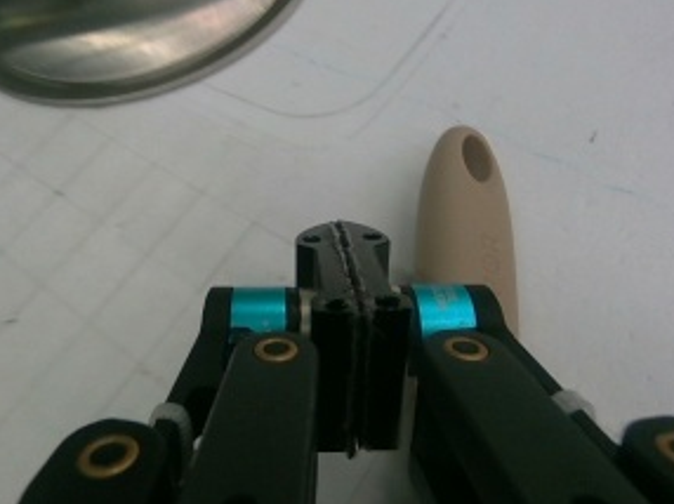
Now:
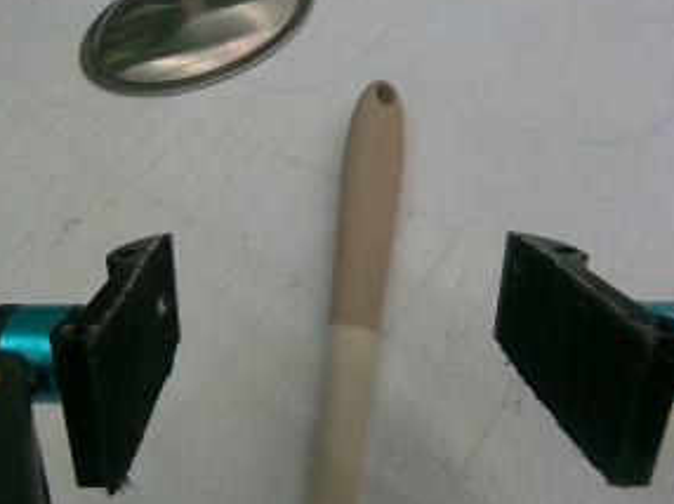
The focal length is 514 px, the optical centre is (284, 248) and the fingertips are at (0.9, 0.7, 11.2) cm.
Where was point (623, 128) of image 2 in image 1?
out of view
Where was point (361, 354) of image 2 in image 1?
out of view
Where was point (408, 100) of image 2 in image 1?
[495, 148]
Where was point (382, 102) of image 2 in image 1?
[475, 175]
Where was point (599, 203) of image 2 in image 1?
out of view
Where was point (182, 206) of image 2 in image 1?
[128, 336]
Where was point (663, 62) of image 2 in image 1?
out of view
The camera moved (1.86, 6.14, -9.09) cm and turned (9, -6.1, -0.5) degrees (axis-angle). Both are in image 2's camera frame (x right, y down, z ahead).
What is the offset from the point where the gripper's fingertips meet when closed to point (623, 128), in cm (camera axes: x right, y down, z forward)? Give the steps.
Same point in image 1: out of view, so can't triangulate
Estimated depth ~ 19.5 cm
Right of the camera = (x - centre x) * depth / focal length = (623 - 284) * 19.5 / 514 = 12.9 cm
Down from the camera = (y - centre y) * depth / focal length = (128 - 248) * 19.5 / 514 = -4.6 cm
Offset = (right, down, depth) - fingertips = (12.9, -4.6, 19.5) - (0.9, 0.7, 11.2) = (12.0, -5.3, 8.3) cm
Between the fingers? no
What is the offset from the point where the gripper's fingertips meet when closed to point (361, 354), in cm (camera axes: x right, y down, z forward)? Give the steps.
Same point in image 1: out of view, so can't triangulate
Estimated depth ~ 16.3 cm
Right of the camera = (x - centre x) * depth / focal length = (361 - 284) * 16.3 / 514 = 2.4 cm
Down from the camera = (y - centre y) * depth / focal length = (354 - 248) * 16.3 / 514 = 3.4 cm
Offset = (right, down, depth) - fingertips = (2.4, 3.4, 16.3) - (0.9, 0.7, 11.2) = (1.5, 2.7, 5.1) cm
Between the fingers? no
